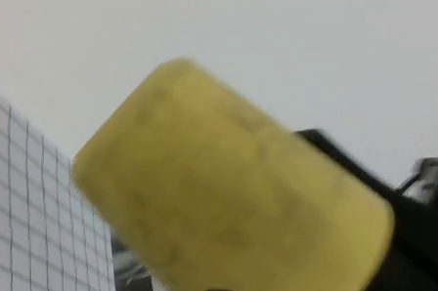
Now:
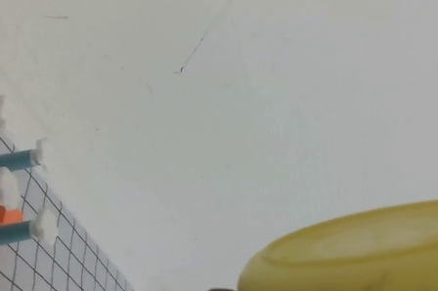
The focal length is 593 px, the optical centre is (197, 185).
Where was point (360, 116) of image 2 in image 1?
out of view
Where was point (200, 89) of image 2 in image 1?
out of view
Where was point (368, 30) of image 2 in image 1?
out of view
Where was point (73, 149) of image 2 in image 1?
[13, 44]
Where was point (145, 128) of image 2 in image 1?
[86, 15]
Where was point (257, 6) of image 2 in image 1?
out of view
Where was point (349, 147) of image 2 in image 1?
[301, 23]
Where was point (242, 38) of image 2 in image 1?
out of view
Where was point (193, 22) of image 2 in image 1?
out of view
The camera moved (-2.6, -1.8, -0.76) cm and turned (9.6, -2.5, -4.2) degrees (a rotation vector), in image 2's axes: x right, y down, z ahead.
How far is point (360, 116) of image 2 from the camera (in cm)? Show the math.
Match in image 1: out of view, so can't triangulate
Estimated depth ~ 78.3 cm
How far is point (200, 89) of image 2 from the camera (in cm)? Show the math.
Match in image 1: out of view, so can't triangulate
Estimated depth ~ 74.0 cm
